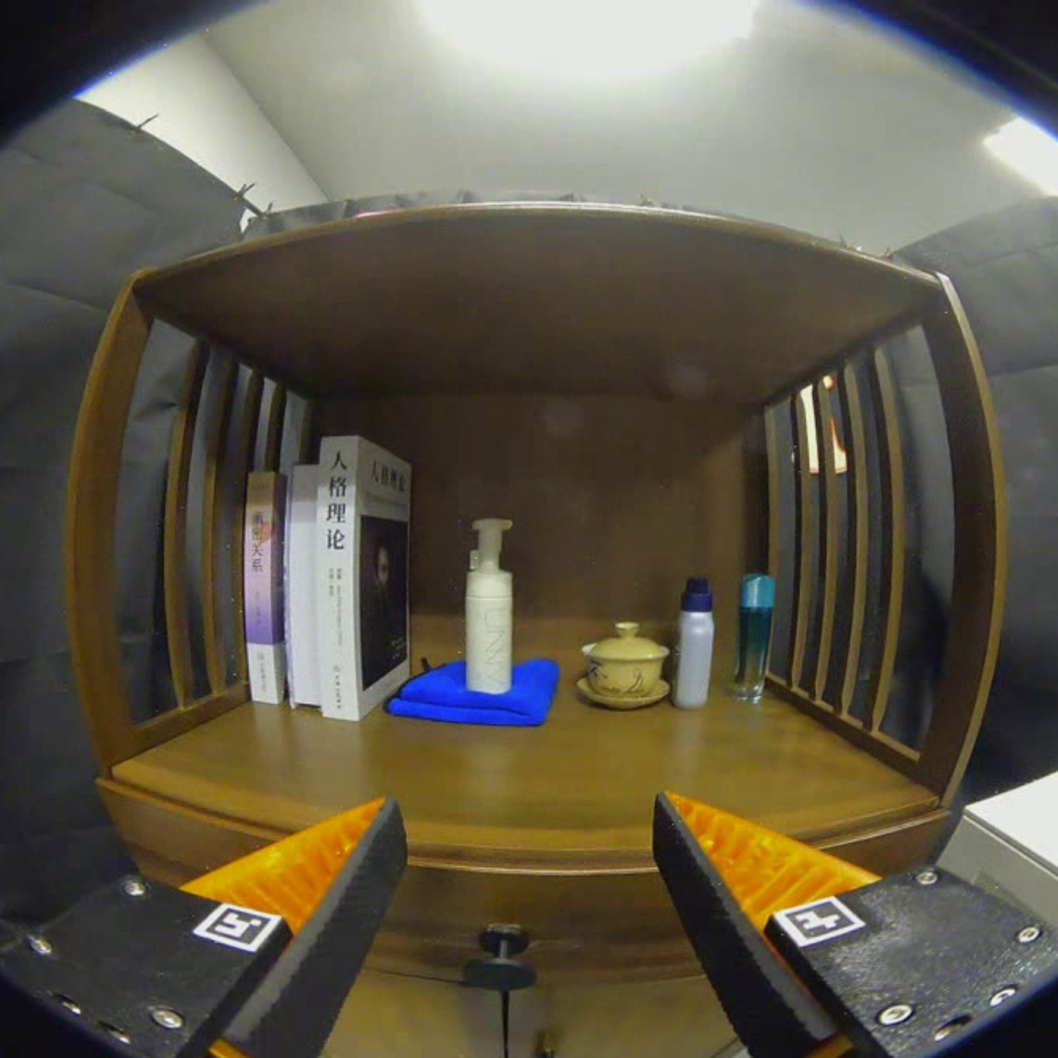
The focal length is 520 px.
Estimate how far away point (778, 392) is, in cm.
46.5
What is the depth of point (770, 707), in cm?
44.7
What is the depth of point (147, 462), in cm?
77.2
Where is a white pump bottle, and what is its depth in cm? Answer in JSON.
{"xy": [488, 605], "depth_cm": 46.5}
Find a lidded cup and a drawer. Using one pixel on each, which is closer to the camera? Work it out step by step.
Lidded cup: pixel (625, 663), depth ≈ 44.9 cm
Drawer: pixel (523, 913), depth ≈ 21.6 cm
Comparison: 21.6 < 44.9
Closer to the camera: drawer
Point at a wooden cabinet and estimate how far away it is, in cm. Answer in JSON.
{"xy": [532, 520], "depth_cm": 56.5}
